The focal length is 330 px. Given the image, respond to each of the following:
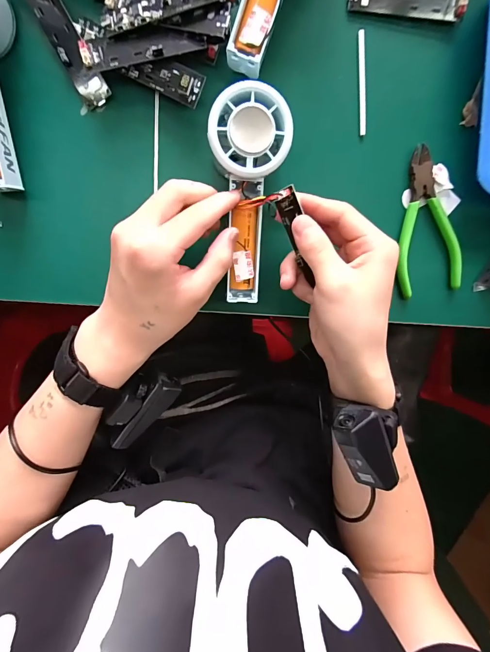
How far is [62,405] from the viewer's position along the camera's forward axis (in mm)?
253

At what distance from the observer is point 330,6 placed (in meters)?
0.266

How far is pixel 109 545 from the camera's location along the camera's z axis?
252 mm

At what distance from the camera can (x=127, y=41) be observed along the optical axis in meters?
0.248

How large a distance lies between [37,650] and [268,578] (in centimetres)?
14.2

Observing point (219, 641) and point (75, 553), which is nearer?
point (219, 641)

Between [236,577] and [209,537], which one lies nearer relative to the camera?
[236,577]

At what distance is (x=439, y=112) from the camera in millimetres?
284

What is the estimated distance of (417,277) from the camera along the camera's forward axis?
0.313 meters

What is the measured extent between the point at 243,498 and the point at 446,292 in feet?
0.876

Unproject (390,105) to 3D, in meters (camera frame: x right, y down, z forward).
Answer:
(0.122, -0.185, 0.280)

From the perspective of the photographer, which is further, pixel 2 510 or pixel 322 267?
pixel 2 510

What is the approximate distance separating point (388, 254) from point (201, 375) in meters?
0.238

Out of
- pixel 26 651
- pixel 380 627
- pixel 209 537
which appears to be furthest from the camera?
pixel 209 537

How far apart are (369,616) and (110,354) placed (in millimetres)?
245

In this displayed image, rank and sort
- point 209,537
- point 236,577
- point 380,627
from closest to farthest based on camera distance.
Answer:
point 380,627 < point 236,577 < point 209,537

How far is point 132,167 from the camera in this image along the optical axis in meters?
0.285

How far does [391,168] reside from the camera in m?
0.292

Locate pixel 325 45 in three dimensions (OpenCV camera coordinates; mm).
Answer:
(65, -229, 273)

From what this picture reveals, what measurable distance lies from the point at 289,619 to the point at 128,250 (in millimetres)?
254

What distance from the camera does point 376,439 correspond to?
0.769 feet

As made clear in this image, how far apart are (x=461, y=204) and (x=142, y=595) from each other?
0.398m

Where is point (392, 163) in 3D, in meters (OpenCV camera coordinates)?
(0.129, -0.142, 0.291)
